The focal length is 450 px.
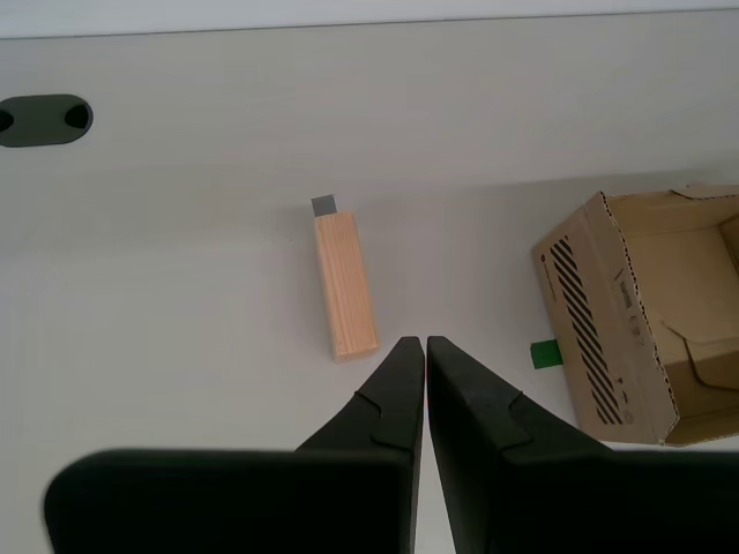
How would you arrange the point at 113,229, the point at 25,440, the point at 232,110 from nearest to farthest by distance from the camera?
the point at 25,440
the point at 113,229
the point at 232,110

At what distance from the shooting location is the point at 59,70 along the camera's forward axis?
0.470 metres

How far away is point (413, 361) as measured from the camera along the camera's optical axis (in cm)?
8.8

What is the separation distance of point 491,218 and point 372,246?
13.0cm

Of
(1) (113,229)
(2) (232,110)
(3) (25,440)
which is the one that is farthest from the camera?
(2) (232,110)

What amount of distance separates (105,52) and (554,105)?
0.500 meters

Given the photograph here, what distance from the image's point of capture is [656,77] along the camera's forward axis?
1.817 ft

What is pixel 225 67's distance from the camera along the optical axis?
0.495 m

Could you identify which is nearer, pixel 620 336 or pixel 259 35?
pixel 620 336

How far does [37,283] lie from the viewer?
1.358 feet

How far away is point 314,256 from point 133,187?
0.192 m

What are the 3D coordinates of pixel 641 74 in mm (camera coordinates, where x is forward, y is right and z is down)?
(553, 323, -254)

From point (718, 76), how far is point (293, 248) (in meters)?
0.562

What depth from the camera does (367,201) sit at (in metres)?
0.469

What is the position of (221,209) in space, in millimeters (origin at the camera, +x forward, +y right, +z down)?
(451, -155, -71)

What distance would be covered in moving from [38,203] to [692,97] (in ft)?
2.410

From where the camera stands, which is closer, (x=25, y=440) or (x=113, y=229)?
(x=25, y=440)

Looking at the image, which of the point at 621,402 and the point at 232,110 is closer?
the point at 621,402

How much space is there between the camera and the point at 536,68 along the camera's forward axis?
539 millimetres

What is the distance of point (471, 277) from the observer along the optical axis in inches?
18.06

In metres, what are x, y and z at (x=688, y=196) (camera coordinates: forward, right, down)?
(0.397, 0.274, -0.075)

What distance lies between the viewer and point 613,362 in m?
0.356

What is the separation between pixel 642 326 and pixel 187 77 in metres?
0.492
